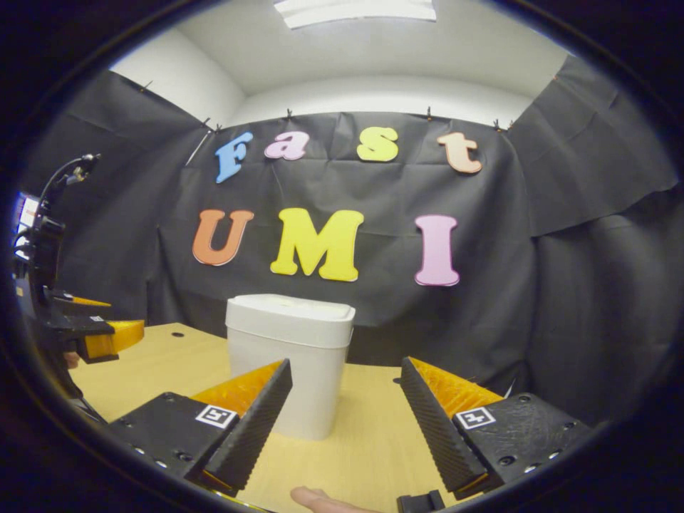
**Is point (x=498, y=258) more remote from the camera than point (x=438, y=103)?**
nope

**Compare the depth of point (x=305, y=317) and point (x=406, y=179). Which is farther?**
point (x=406, y=179)

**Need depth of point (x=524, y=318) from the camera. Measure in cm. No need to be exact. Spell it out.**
sixty-six centimetres

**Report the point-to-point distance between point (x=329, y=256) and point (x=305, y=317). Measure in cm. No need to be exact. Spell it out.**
fifty-nine centimetres

